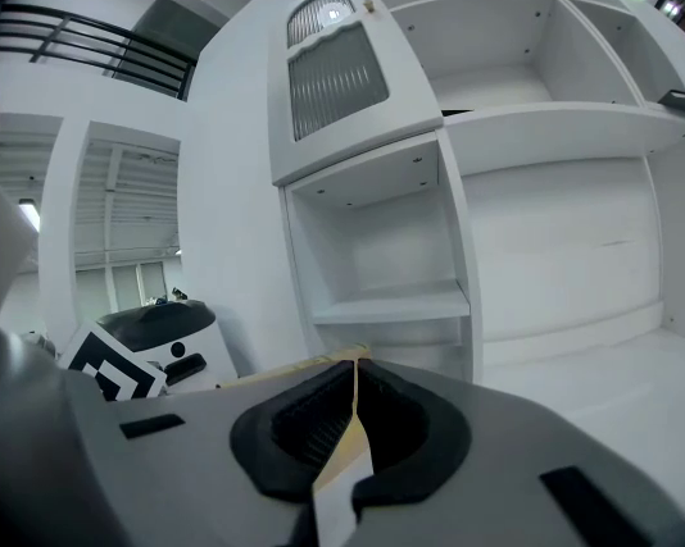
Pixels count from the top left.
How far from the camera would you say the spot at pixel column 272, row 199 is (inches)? 27.0 inches
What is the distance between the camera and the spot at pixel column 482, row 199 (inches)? 14.7 inches
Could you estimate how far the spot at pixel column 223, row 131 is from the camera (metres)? 0.843 metres
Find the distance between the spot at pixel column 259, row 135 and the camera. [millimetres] 699 millimetres
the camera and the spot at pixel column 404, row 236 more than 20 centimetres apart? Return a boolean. true
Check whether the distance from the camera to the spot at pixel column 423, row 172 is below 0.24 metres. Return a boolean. false
